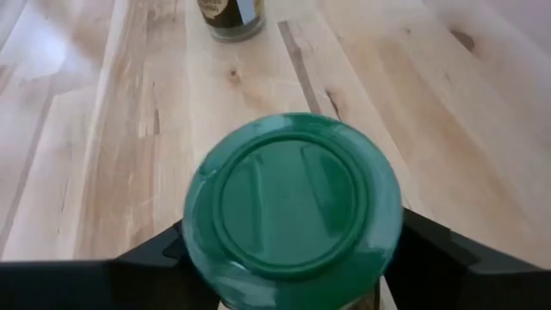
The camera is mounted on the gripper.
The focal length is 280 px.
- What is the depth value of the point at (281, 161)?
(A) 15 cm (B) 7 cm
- B
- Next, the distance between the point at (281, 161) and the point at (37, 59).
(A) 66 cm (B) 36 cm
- B
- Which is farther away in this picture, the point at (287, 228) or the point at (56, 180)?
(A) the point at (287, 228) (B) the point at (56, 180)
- B
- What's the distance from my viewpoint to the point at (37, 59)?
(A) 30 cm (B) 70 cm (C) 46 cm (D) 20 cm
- A
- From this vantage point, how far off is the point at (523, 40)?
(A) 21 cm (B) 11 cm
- A
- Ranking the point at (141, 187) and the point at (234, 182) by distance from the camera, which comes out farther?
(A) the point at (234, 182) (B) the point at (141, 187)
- B
